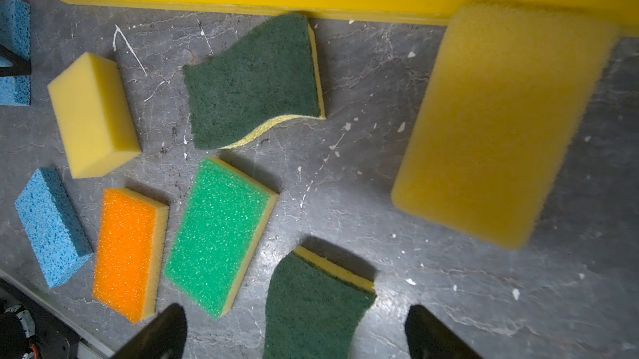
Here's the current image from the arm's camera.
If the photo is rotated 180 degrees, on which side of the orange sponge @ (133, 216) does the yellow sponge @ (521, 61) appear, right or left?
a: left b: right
a

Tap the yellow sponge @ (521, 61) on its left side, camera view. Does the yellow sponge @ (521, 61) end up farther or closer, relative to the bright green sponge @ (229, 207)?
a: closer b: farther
b

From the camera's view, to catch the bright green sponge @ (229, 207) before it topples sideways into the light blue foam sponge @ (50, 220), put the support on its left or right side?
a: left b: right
a

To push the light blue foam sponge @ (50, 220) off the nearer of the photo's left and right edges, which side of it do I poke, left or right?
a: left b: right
b

